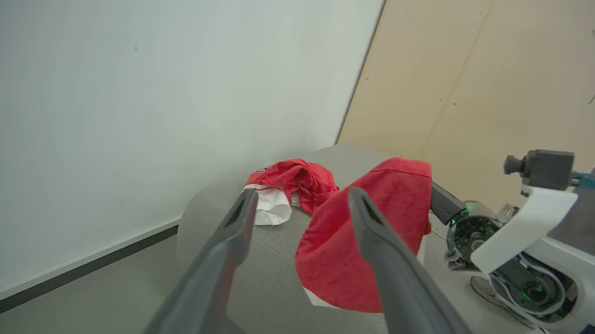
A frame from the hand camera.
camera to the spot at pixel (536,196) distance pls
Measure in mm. It's about 166 mm away.
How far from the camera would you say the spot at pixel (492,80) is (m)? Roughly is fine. Close to 1.18 m.
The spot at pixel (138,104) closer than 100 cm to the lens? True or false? True.
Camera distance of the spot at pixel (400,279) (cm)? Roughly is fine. Around 6 cm.
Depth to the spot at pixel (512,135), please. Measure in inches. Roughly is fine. 48 in or so.
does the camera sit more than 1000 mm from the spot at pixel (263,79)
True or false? False.
